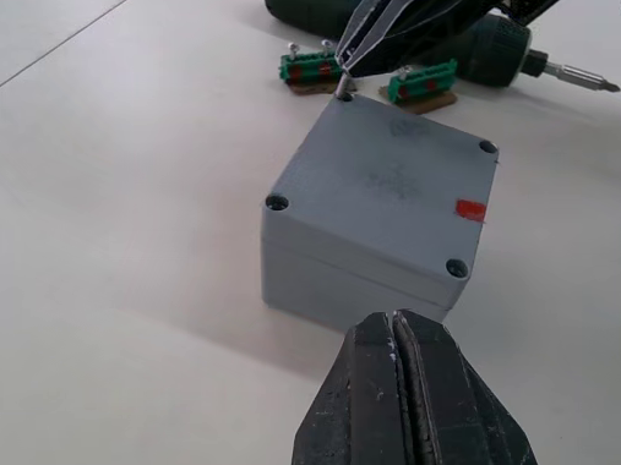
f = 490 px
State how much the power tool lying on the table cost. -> I can't tell its price from the photo.
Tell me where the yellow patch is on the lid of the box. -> The patch on the lid is red, not yellow, and it is near the right edge.
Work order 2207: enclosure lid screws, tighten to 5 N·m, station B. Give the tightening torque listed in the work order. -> 5 N·m
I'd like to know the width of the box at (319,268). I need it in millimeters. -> 73
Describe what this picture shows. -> A grey box with holes in the corners of its lid sits on a pale surface between dark grippers, with a green power screwdriver and small green parts behind it.
